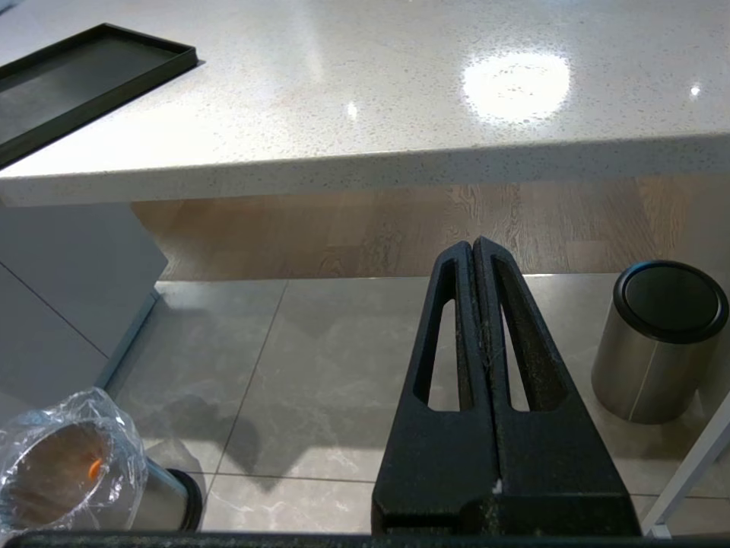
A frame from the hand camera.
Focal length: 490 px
- Compute the real length of the bag-lined steel trash bin at (670, 307). (in inches)
- 13.9 inches
- Find the depth of the bag-lined steel trash bin at (670, 307). (in inches)
- 35.8 inches
